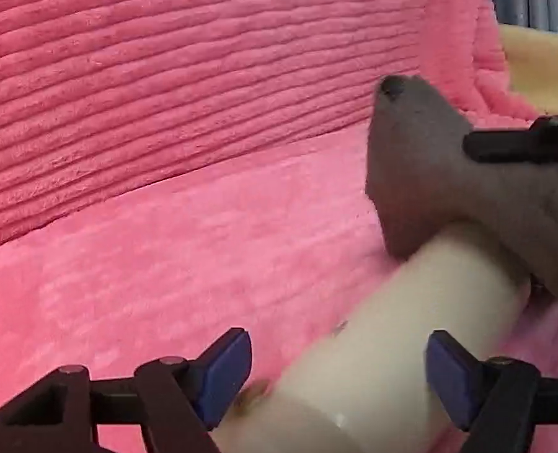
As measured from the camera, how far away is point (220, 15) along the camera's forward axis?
42.6 cm

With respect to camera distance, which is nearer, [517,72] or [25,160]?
[25,160]

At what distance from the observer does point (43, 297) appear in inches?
12.17

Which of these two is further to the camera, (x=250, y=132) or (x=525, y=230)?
(x=250, y=132)

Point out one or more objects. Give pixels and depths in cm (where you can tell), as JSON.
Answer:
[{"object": "pink blanket", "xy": [155, 274], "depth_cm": 32.1}, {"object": "white container", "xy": [397, 354]}, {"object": "pink ribbed cushion", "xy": [142, 32], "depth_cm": 39.2}]

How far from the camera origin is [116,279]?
0.32 metres

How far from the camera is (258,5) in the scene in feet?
1.46

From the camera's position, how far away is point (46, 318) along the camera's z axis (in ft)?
0.94

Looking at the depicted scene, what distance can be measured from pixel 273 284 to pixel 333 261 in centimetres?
4.7

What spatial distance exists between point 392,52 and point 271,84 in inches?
7.58

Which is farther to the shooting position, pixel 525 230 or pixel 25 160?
pixel 25 160

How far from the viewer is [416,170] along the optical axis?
226 mm

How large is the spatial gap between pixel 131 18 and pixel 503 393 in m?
0.41

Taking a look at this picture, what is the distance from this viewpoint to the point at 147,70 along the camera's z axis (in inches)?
16.09

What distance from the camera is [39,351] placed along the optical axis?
0.846ft

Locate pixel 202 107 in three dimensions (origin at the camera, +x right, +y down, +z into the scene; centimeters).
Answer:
(-7.8, -11.8, 45.6)

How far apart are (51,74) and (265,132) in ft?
0.79

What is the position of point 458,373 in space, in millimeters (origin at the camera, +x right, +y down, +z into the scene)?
(44, 37, 107)
